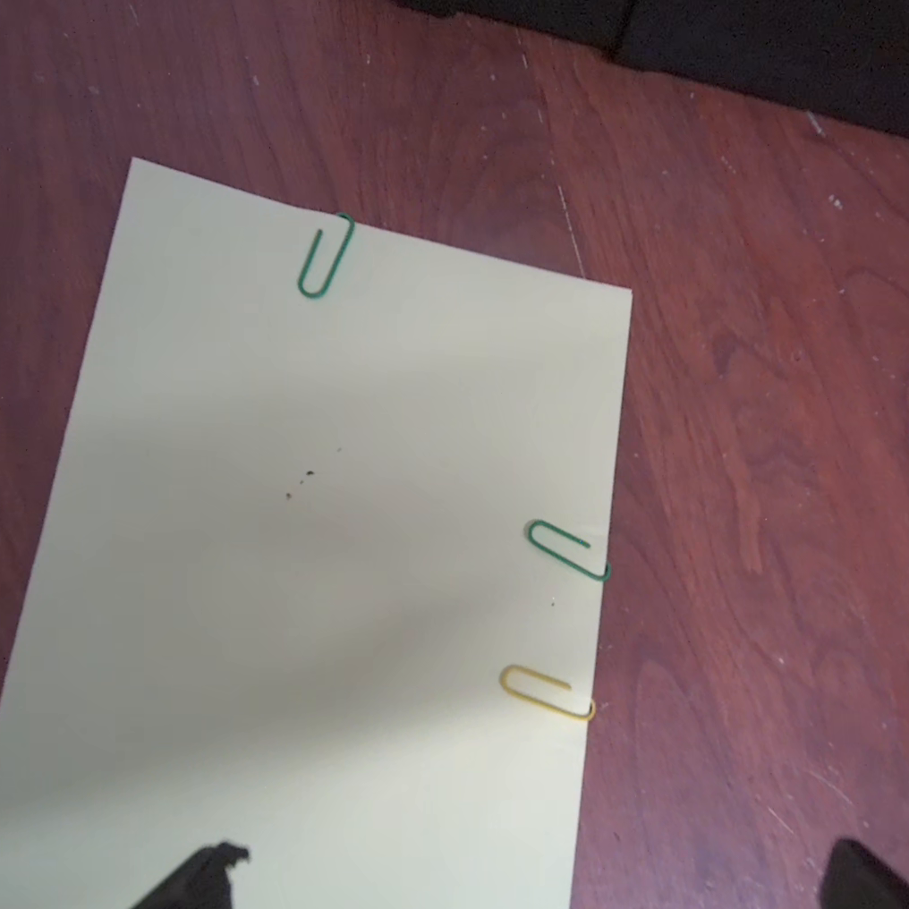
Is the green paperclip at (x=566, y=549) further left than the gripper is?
no

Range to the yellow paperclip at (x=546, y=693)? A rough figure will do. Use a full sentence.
In this image, the depth of the yellow paperclip at (x=546, y=693) is roughly 0.18 m.

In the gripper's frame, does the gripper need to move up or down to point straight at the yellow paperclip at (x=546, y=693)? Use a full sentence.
In the tool frame, pointing straight at the yellow paperclip at (x=546, y=693) requires the gripper to move down.

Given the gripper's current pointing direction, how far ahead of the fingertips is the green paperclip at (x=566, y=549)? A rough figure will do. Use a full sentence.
The along-axis distance from the fingertips to the green paperclip at (x=566, y=549) works out to 0.10 m.

